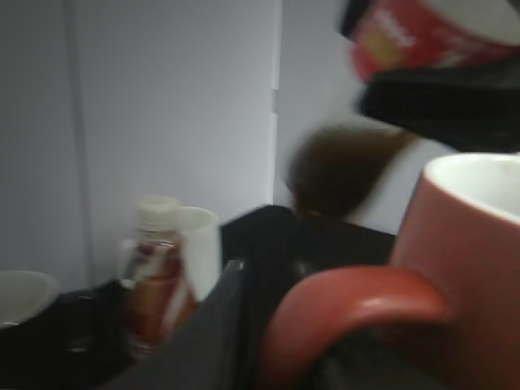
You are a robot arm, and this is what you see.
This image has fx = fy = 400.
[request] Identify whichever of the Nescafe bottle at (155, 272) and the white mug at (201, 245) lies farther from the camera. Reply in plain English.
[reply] The white mug, I'd say.
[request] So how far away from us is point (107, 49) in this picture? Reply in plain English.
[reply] About 0.439 m from the camera.
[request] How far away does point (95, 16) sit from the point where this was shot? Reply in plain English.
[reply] Somewhere near 0.422 m.
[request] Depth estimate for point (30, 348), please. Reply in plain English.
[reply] Somewhere near 0.285 m.
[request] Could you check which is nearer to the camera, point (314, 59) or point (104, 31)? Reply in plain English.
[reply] I'd say point (104, 31).
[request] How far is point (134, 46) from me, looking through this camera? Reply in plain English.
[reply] 0.469 m, roughly.
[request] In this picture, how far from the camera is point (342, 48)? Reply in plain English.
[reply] Depth: 0.695 m.
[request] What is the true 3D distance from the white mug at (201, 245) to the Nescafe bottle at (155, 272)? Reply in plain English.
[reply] Straight line: 0.147 m.
